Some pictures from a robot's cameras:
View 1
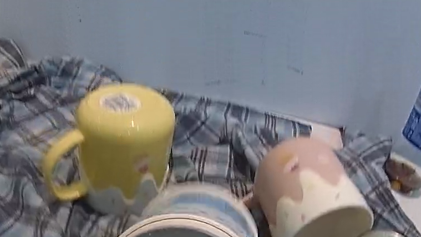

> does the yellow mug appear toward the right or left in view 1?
Left
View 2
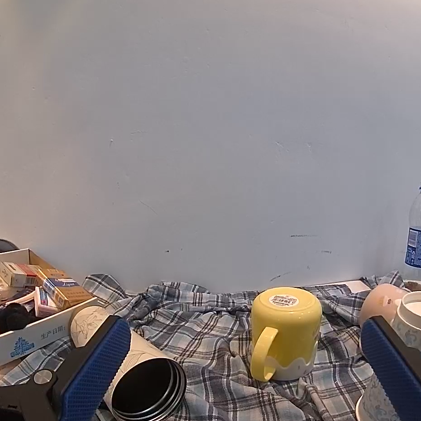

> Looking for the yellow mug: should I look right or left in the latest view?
Right
